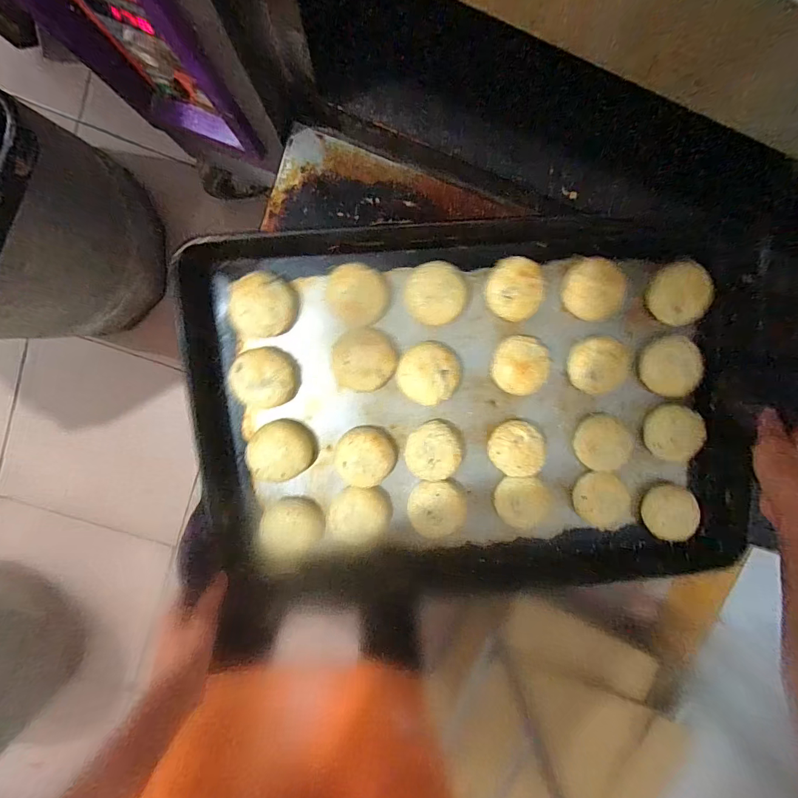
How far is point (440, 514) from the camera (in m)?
0.446
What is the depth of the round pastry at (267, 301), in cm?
42.1
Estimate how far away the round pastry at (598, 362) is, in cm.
44.7
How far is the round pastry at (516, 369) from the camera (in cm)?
44.5
